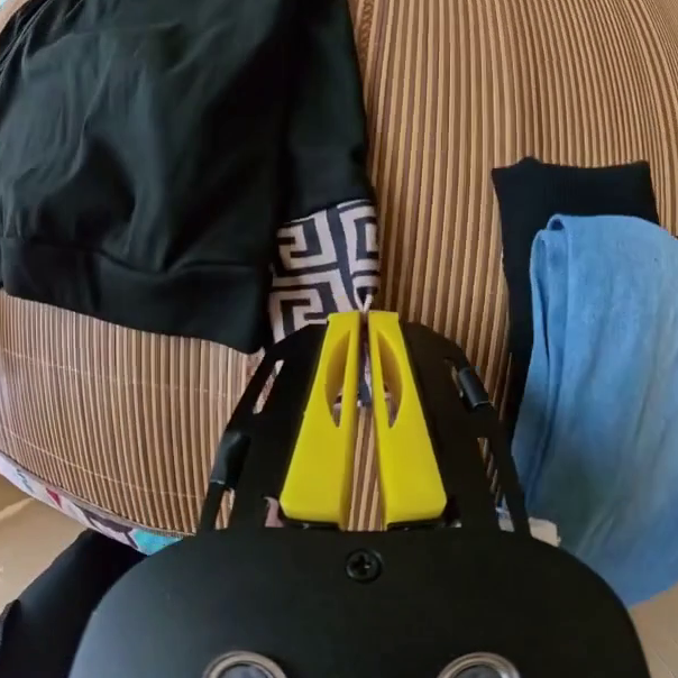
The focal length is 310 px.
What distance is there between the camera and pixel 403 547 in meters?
0.047

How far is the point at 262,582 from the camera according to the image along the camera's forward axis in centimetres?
4.3

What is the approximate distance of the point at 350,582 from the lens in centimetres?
4.3

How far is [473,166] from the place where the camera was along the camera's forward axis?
16.7 cm

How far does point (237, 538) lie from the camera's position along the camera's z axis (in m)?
0.050

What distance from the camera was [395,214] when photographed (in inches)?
6.80

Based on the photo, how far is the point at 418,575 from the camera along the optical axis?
4.3 cm

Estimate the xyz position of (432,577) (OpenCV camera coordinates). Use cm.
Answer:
(1.5, 4.0, 4.3)

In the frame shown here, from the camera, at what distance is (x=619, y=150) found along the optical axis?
0.523ft

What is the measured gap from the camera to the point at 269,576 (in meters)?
0.044
